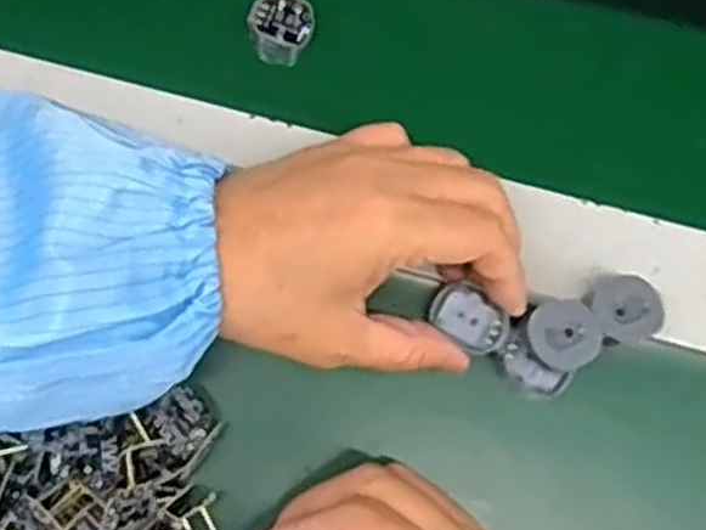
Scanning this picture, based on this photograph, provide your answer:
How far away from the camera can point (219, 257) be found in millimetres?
314

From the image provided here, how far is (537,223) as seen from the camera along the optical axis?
1.309 feet

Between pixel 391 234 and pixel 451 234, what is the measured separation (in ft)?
0.075

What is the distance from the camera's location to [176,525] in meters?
0.335

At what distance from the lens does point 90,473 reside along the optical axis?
0.335 metres

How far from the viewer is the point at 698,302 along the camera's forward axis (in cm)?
39.4

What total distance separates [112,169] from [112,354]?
0.062 m

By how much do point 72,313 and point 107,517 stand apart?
3.07 inches

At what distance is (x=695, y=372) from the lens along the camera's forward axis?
0.394 meters

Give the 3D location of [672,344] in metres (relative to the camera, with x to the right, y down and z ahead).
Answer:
(0.126, 0.029, 0.395)

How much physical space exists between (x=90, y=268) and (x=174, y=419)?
0.249ft

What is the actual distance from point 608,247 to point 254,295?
16.1 cm

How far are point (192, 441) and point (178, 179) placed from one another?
3.83 inches

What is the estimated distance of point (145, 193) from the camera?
305 millimetres

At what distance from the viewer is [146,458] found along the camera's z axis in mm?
344

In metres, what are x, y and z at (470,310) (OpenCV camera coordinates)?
(0.044, 0.016, 0.373)

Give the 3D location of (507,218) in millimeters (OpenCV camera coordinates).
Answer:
(56, -19, 352)

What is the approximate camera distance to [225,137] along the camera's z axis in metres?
0.385
